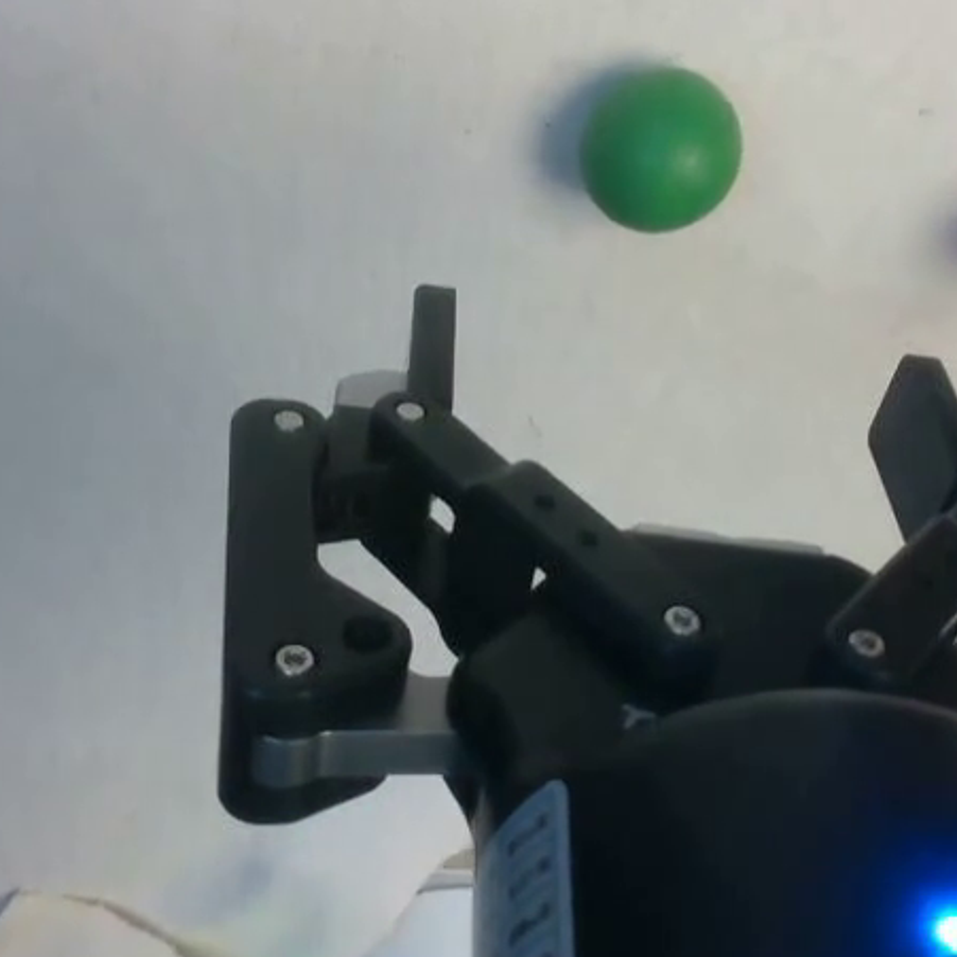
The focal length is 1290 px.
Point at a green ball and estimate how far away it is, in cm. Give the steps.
Pixel: (660, 153)
Edges: (602, 209), (719, 92)
Apparent size = sqrt((719 - 602)**2 + (209 - 92)**2) = 165 px
Physical size ~ 4.3 cm
Depth = focal length * physical size / apparent size = 1290 * 4.3 / 165 = 33.6 cm
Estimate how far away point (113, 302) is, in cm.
39.6
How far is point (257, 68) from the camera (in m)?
0.353
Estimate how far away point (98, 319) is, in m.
0.400
